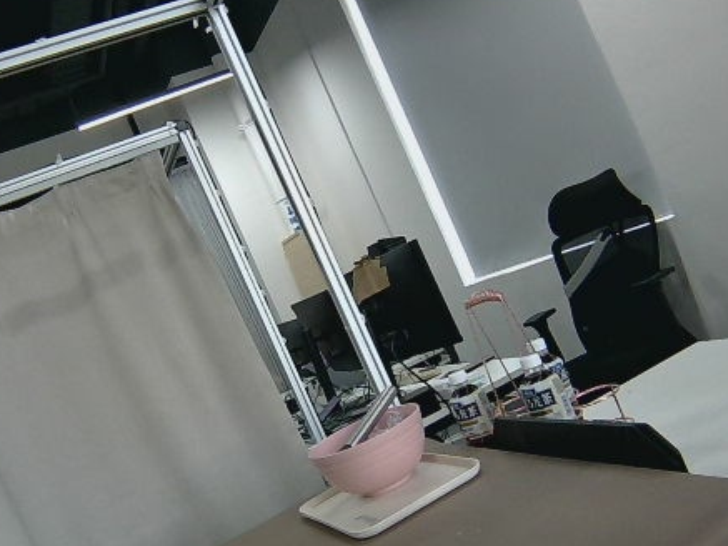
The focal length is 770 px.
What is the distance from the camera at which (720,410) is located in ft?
3.999

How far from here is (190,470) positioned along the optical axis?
181.2cm

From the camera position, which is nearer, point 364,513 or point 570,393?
point 364,513

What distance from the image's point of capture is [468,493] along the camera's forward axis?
102.5 centimetres

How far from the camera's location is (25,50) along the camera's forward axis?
1313mm

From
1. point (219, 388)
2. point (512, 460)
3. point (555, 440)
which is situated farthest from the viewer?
point (219, 388)

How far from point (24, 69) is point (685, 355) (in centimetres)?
138.0

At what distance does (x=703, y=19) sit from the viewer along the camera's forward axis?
266.0cm

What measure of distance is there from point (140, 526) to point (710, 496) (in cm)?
138.8

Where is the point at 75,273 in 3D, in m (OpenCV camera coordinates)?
(-0.703, 0.002, 1.849)

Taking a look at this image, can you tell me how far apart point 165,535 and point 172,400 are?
31.8 cm

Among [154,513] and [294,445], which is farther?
[294,445]

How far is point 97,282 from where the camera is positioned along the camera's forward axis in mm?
1855

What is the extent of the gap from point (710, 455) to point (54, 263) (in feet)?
4.844

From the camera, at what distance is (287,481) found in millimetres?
1888

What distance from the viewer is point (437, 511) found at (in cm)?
100.9

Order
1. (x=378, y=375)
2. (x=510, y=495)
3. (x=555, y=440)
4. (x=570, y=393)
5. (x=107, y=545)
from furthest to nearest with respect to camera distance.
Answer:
(x=107, y=545)
(x=378, y=375)
(x=570, y=393)
(x=555, y=440)
(x=510, y=495)

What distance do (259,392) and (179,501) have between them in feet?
1.072

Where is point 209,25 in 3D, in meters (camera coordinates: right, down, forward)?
(-0.292, -0.465, 1.466)

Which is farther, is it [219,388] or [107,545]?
[219,388]

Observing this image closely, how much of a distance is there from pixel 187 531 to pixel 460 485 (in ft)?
3.156

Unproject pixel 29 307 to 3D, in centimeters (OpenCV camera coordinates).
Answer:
(-79.8, 8.1, 179.8)

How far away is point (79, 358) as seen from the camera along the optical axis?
71.05 inches
